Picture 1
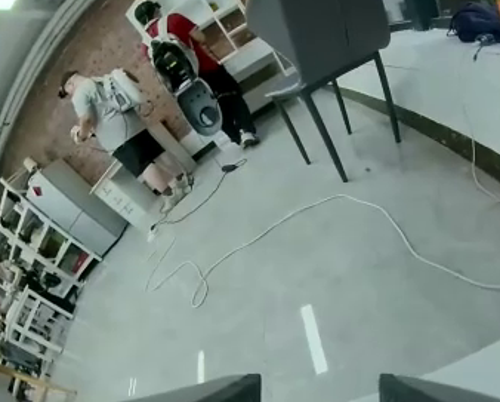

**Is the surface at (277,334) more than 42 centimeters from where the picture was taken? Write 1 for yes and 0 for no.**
1

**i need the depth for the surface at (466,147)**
Roughly 57 centimeters from the viewpoint.

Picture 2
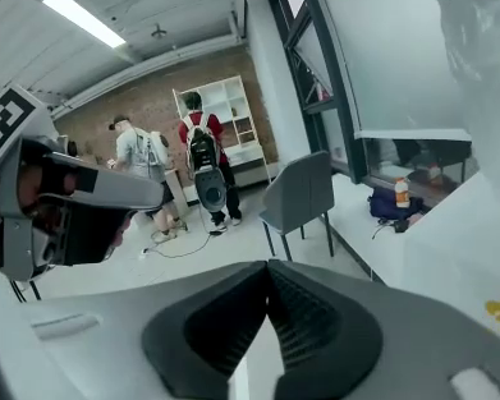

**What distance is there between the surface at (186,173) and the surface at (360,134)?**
Looks like 306 centimeters.

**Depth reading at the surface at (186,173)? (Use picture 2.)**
Roughly 354 centimeters from the viewpoint.

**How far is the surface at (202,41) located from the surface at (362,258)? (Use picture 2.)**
approx 390 centimeters

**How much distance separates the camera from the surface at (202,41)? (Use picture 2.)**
About 270 centimeters from the camera.

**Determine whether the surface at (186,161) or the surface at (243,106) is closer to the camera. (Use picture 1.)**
The surface at (243,106), I think.

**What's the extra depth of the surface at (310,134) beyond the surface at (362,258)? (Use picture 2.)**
About 109 centimeters further away.

